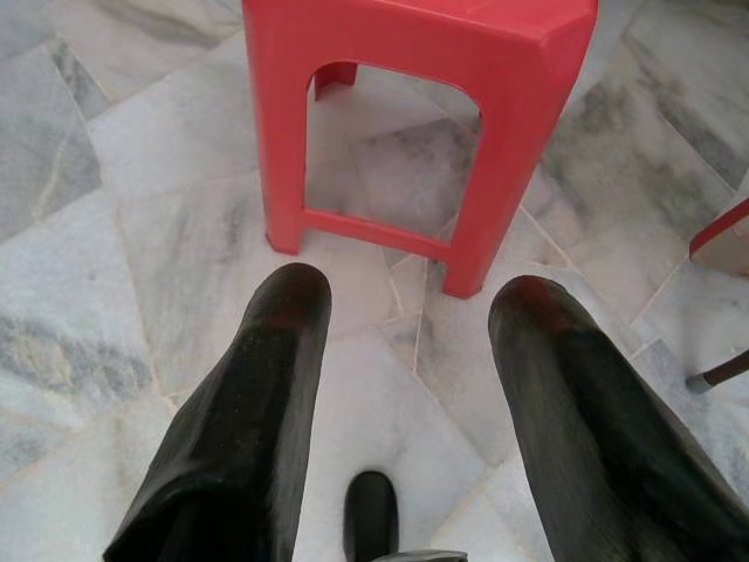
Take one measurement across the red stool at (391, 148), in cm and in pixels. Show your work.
Actual span ≈ 29.0 cm
Edge pixels: (259, 148), (542, 148)
Span in the image = 542 - 259 = 283 px
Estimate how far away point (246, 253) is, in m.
0.735
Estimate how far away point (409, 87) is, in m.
0.870
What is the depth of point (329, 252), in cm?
74.4
